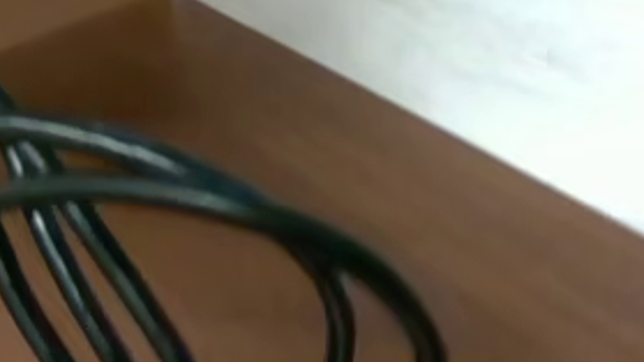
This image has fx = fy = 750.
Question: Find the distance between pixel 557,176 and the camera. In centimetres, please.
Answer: 67.2

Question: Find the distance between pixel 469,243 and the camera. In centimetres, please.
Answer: 63.0

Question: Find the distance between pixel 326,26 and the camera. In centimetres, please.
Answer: 85.1

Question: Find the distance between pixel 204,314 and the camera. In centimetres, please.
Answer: 57.9

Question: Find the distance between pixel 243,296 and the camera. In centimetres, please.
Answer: 59.3

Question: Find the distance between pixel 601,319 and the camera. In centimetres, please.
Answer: 55.7

